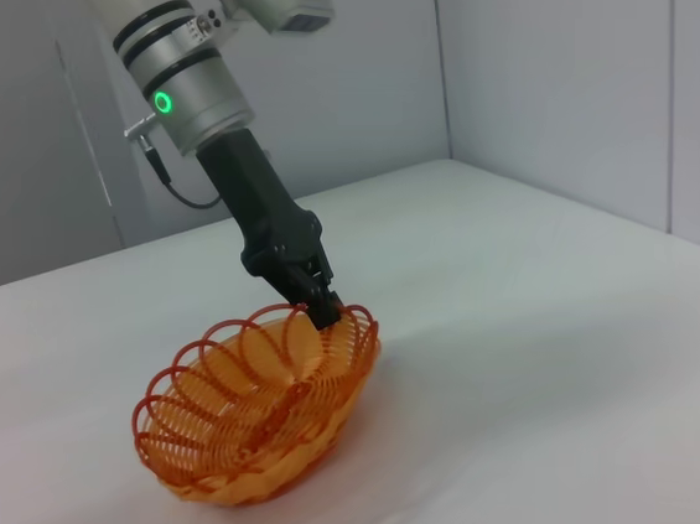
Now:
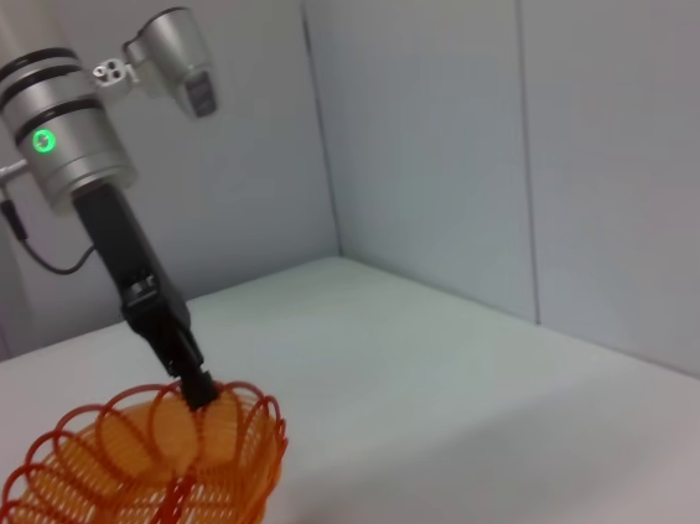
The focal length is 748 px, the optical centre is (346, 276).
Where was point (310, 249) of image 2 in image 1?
[419, 151]
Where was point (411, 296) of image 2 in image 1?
[527, 201]
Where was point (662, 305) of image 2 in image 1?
out of view
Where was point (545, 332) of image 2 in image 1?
[676, 242]
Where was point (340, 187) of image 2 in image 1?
[454, 85]
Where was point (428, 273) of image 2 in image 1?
[546, 177]
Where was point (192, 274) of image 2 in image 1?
[301, 173]
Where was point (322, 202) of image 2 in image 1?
[435, 101]
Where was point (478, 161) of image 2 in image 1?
[614, 54]
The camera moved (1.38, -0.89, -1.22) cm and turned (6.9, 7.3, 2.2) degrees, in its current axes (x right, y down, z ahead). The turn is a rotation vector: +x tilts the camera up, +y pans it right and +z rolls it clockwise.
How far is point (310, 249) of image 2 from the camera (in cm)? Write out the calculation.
Same point in image 1: (419, 151)
Lens distortion: small
Without the rotation = (419, 151) rotated by (-6.9, -7.3, -2.2) degrees = (320, 242)
Parallax in x = 320 - 310 = 10 px
Pixels from centre = 320 - 346 = -26 px
Depth = (focal length * move right - pixels from centre * move ahead) / parallax = (748 * 1.38 - (-26) * (-1.22)) / 10 = (1032.24 - 31.72) / 10 = 1000.52 / 10 = 100.1 cm
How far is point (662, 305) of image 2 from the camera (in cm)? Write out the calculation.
Same point in image 1: out of view, so can't triangulate
Depth by eye ~ 56.7 cm
